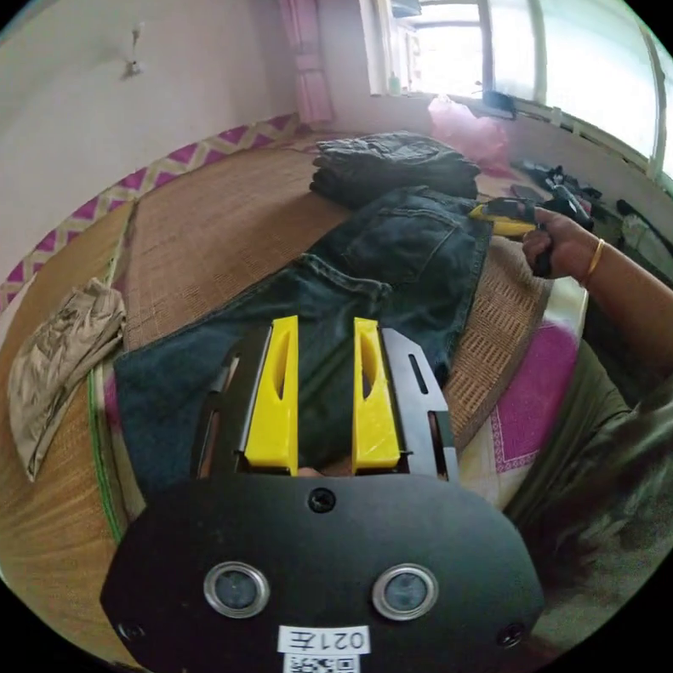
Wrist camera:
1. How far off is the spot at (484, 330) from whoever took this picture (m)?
0.311m
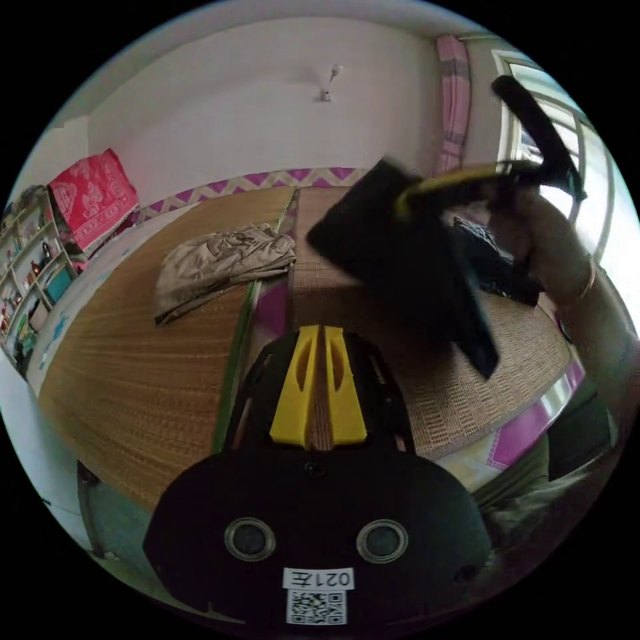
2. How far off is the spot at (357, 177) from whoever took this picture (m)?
1.546m
